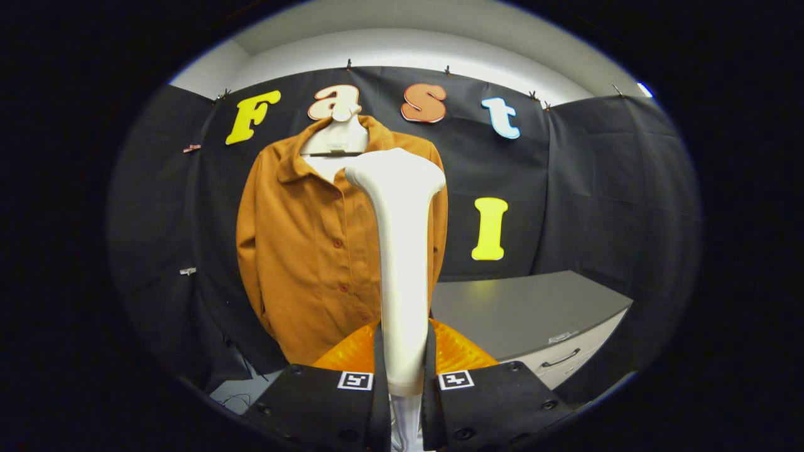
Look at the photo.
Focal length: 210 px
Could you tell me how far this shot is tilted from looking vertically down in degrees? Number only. 81
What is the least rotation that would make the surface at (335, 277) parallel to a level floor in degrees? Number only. 80
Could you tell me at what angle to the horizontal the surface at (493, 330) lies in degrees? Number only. 0
